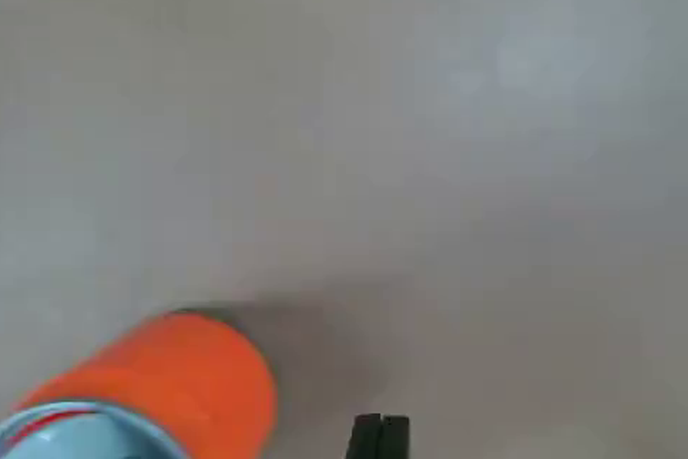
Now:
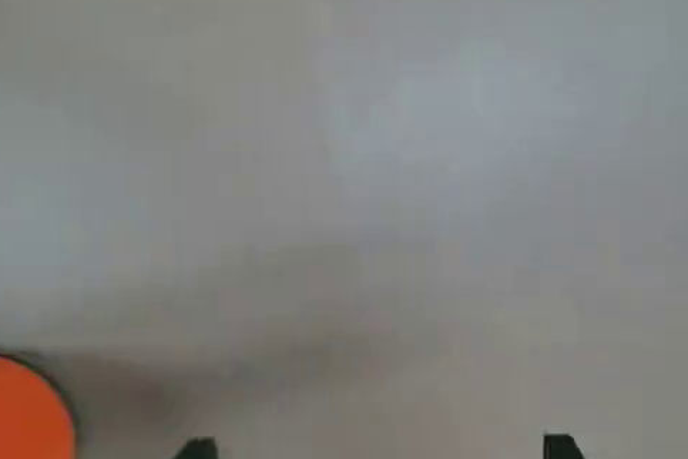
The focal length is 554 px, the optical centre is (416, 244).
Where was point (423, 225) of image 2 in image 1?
[592, 119]
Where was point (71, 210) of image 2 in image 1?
[238, 157]
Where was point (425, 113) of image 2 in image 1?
[579, 1]
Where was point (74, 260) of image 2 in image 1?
[247, 208]
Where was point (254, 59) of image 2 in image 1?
out of view
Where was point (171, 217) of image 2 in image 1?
[338, 149]
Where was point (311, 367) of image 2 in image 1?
[496, 282]
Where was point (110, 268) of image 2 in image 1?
[283, 211]
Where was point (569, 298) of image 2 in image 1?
out of view
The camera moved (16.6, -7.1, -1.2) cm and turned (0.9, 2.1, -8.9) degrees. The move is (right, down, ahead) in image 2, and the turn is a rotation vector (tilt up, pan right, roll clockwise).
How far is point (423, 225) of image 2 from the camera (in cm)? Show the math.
Match in image 1: (592, 119)
Lens distortion: small
With the camera's turn undone = (592, 119) rotated by (-0.9, -2.1, 8.9) degrees = (586, 156)
Shift in x = 586 - 423 = 163 px
Pixels from centre = 586 - 416 = 170 px
Depth = (focal length * move right - pixels from centre * move ahead) / shift = (554 * 16.6 - 170 * (-1.2)) / 163 = (9196.4 - (-204)) / 163 = 9400.4 / 163 = 57.7 cm
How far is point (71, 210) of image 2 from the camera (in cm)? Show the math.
Match in image 1: (238, 157)
Lens distortion: small
With the camera's turn undone = (238, 157) rotated by (-0.9, -2.1, 8.9) degrees = (231, 137)
Shift in x = 231 - 71 = 160 px
Pixels from centre = 231 - 416 = -185 px
Depth = (focal length * move right - pixels from centre * move ahead) / shift = (554 * 16.6 - (-185) * (-1.2)) / 160 = (9196.4 - 222) / 160 = 8974.4 / 160 = 56.1 cm
